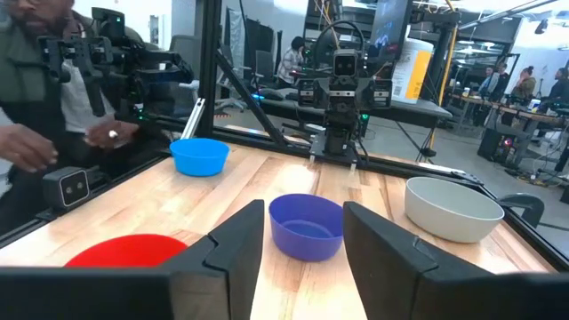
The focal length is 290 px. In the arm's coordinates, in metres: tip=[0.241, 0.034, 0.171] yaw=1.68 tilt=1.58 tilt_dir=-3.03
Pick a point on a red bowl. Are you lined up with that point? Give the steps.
Red bowl: pixel (124, 251)
Going straight down, the gripper lands: below the picture
Gap right in the picture ≈ -0.153 m
Gap up in the picture ≈ 0.155 m
Picture right, in the arm's axes = (cos(yaw), sin(yaw)) = (cos(1.68), sin(1.68)) = (-0.109, 0.994)
Picture up, in the arm's axes = (-sin(yaw), cos(yaw)) = (-0.994, -0.109)
Move = gap right × picture right + gap up × picture up = -0.153 × (-0.109, 0.994) + 0.155 × (-0.994, -0.109) = (-0.137, -0.169) m
New position = tip + move = (0.241, 0.034) + (-0.137, -0.169) = (0.104, -0.135) m
Distance to move = √((-0.137)² + (-0.169)²) = 0.218 m
Lined up (within 0.02 m)? 0.218 ≥ 0.02, so no
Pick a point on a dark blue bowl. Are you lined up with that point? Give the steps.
Dark blue bowl: pixel (306, 226)
Going straight down, the gripper lands: below the picture
Gap right in the picture ≈ 0.056 m
Gap up in the picture ≈ 0.298 m
Picture right, in the arm's axes = (cos(yaw), sin(yaw)) = (cos(1.68), sin(1.68)) = (-0.109, 0.994)
Picture up, in the arm's axes = (-sin(yaw), cos(yaw)) = (-0.994, -0.109)
Move = gap right × picture right + gap up × picture up = 0.056 × (-0.109, 0.994) + 0.298 × (-0.994, -0.109) = (-0.302, 0.023) m
New position = tip + move = (0.241, 0.034) + (-0.302, 0.023) = (-0.061, 0.057) m
Distance to move = √((-0.302)² + 0.023²) = 0.303 m
Lined up (within 0.02 m)? 0.303 ≥ 0.02, so no
